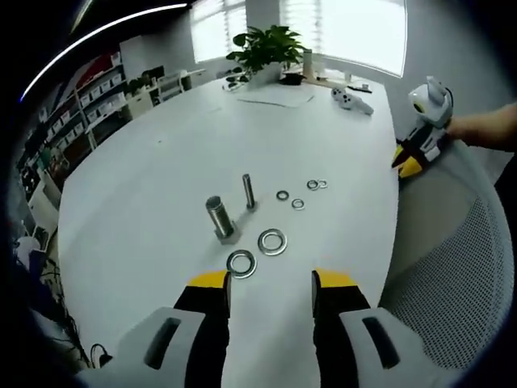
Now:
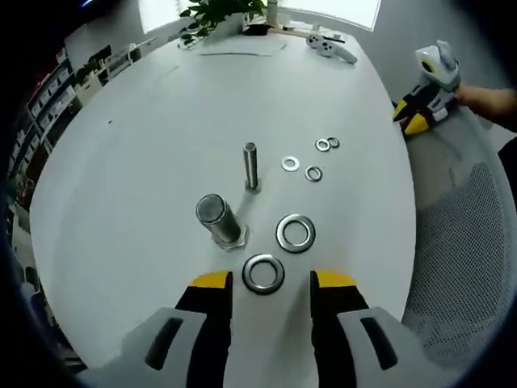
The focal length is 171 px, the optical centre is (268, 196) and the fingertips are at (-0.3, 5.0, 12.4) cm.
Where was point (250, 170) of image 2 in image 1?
[248, 193]
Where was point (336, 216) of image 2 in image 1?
[309, 236]
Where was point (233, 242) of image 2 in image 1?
[227, 238]
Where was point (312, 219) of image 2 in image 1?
[287, 235]
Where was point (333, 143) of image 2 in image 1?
[322, 185]
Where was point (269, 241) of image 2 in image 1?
[252, 243]
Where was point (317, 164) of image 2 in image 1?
[304, 198]
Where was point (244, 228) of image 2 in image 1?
[237, 232]
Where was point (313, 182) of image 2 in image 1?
[297, 210]
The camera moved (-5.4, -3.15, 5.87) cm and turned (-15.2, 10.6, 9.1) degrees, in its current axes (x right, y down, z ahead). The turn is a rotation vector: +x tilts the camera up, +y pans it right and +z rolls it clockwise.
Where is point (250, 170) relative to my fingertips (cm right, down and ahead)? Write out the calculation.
In image 1: (248, 193)
Lens distortion: small
Without the rotation = (248, 193) rotated by (15.2, -10.6, -9.1) degrees = (209, 151)
Parallax in x = 209 - 250 = -41 px
Pixels from centre = 209 - 268 = -59 px
Depth = (focal length * move right - pixels from centre * move ahead) / parallax = (171 * (-5.4) - (-59) * 5.87) / (-41) = (-923.4 - (-346.33)) / (-41) = -577.07 / (-41) = 14.1 cm
Right of the camera = (x - centre x) * depth / focal length = (250 - 268) * 14.1 / 171 = -1.5 cm
Down from the camera = (y - centre y) * depth / focal length = (170 - 196) * 14.1 / 171 = -2.1 cm
From the fingertips = (right, down, depth) - fingertips = (-1.5, -2.1, 14.1) - (-0.3, 5.0, 12.4) = (-1.2, -7.1, 1.7) cm
Between the fingers? no
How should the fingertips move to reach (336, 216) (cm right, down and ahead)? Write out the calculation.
In image 1: (309, 236)
Lens distortion: small
Without the rotation = (309, 236) rotated by (15.2, -10.6, -9.1) degrees = (278, 185)
Parallax in x = 278 - 336 = -58 px
Pixels from centre = 278 - 268 = 10 px
Depth = (focal length * move right - pixels from centre * move ahead) / parallax = (171 * (-5.4) - 10 * 5.87) / (-58) = (-923.4 - 58.7) / (-58) = -982.1 / (-58) = 16.9 cm
Right of the camera ≈ 7.2 cm
Down from the camera ≈ 2.0 cm
From the fingertips = (right, down, depth) - fingertips = (7.2, 2.0, 16.9) - (-0.3, 5.0, 12.4) = (7.5, -3.0, 4.5) cm
Between the fingers? no
